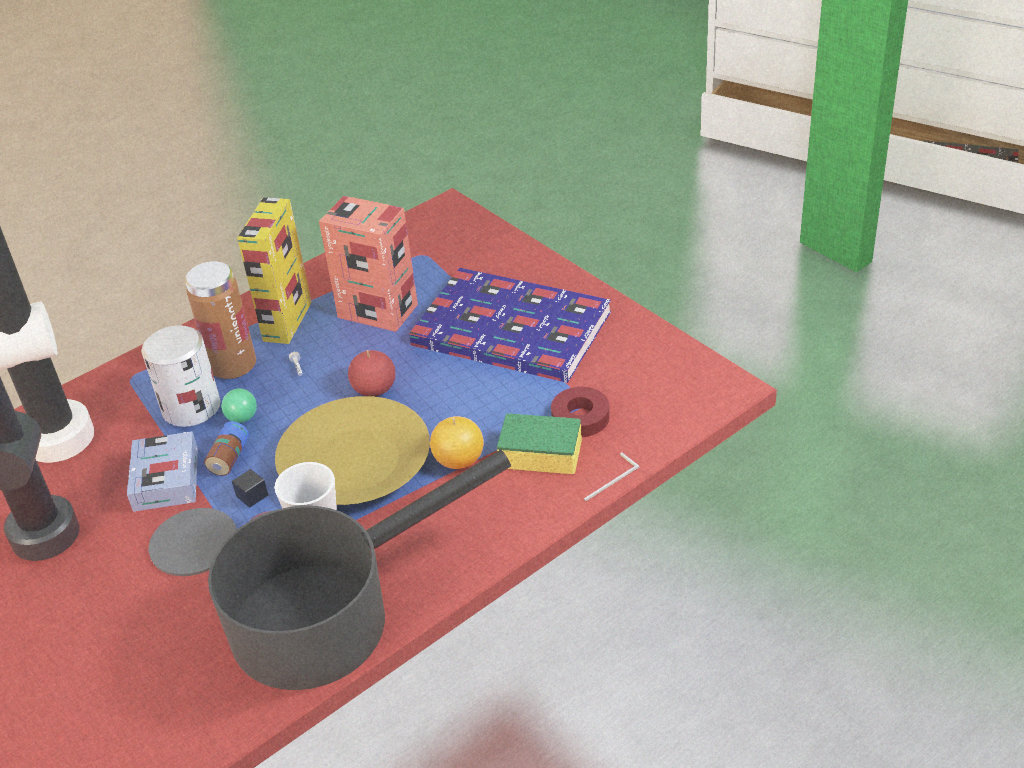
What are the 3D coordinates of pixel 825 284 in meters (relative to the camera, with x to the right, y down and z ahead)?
(0.679, -0.216, 2.862)

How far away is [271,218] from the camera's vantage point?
1.686 metres

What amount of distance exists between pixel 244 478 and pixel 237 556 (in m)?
0.161

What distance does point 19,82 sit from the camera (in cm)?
383.0

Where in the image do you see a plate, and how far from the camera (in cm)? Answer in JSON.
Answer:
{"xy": [358, 445], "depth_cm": 160.1}

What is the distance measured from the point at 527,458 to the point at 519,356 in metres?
0.187

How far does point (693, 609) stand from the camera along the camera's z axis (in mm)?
2221

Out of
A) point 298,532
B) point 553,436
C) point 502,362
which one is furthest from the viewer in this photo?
point 502,362

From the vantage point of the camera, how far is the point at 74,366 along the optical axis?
2824mm

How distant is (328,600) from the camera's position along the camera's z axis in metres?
1.422

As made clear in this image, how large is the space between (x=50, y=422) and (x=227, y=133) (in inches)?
81.36

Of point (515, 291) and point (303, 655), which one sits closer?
point (303, 655)

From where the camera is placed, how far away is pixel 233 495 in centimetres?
155.7

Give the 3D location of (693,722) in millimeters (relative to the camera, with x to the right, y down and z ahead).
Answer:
(282, 527, 2055)

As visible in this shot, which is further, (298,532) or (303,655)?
(298,532)

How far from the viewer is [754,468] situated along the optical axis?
2459 mm

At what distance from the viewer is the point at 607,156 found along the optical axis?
10.866 ft

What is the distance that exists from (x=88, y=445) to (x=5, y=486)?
21.9 cm

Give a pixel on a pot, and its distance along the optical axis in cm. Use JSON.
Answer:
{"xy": [314, 583], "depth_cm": 144.1}
